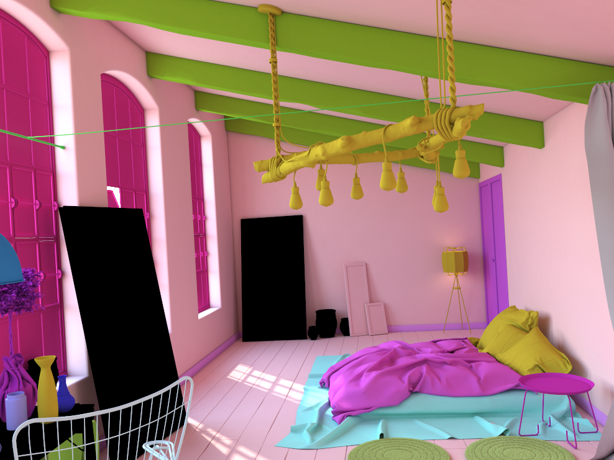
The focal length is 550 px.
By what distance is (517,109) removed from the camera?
5.78 meters

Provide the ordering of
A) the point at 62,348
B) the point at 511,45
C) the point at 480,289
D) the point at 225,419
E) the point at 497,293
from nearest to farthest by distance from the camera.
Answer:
the point at 511,45, the point at 62,348, the point at 225,419, the point at 497,293, the point at 480,289

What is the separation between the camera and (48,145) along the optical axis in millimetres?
4825

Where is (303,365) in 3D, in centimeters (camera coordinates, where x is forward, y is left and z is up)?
(775, 5, -191)

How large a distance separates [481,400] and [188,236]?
14.5 ft

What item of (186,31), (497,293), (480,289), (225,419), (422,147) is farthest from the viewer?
(480,289)

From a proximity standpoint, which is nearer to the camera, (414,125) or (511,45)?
(414,125)

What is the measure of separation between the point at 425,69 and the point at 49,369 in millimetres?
3336

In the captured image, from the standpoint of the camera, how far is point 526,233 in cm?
694

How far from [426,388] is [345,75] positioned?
3.31 metres

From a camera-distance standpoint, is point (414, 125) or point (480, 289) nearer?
point (414, 125)

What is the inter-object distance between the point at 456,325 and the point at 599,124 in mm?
6394

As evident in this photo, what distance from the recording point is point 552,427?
4.87 meters

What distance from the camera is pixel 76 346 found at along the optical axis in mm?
4857

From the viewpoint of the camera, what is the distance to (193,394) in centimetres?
660

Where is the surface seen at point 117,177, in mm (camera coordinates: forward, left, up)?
(6118, 2103, 585)

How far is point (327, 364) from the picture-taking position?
7.70m

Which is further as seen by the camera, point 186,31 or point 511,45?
point 186,31

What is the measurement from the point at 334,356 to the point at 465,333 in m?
2.56

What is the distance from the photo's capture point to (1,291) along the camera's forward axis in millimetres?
3219

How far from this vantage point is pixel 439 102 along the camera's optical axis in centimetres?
616

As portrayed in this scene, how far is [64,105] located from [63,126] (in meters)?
0.19

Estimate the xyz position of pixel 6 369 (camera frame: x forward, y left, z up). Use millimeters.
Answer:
(3327, 1815, -845)
